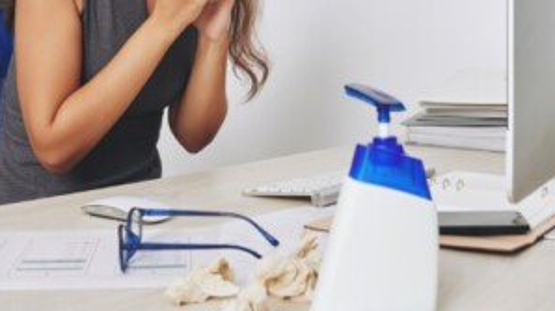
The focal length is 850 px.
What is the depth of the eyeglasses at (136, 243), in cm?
70.5
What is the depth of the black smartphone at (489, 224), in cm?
74.8
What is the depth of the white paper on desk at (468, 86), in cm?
126.6
